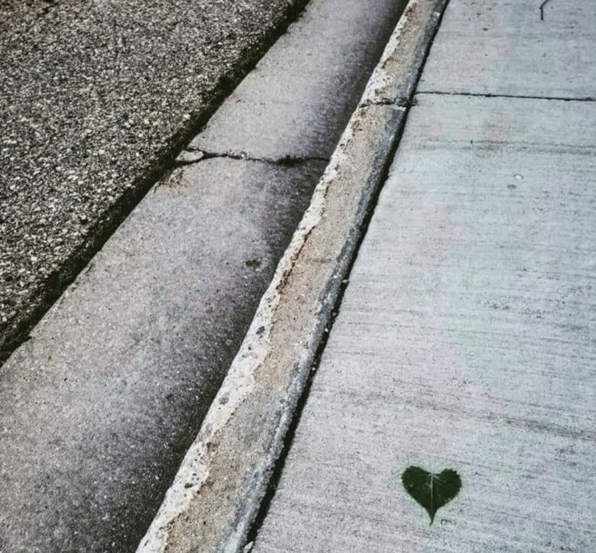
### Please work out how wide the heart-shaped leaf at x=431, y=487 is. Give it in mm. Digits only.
75

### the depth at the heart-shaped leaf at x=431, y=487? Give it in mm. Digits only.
1150

